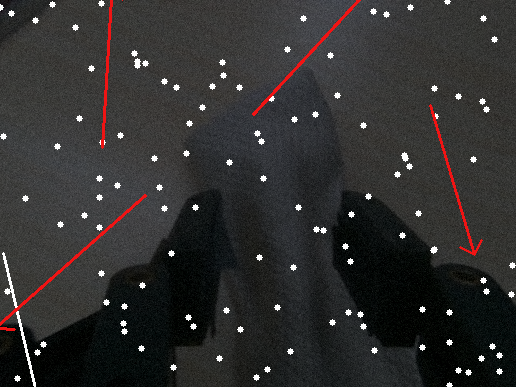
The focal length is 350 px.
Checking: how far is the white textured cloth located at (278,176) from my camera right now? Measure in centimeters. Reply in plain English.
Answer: The depth is 11.3cm.
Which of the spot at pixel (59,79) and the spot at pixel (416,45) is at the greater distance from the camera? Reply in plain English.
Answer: Looks like the spot at pixel (416,45).
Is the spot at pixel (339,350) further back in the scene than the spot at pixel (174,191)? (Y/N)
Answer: N.
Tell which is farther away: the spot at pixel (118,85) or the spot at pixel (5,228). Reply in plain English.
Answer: Farther: the spot at pixel (118,85)
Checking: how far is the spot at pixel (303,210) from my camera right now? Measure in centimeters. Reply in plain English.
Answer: Maybe 11.1cm.
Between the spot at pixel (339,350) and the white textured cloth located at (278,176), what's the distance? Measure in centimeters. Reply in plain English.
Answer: roughly 5.3cm
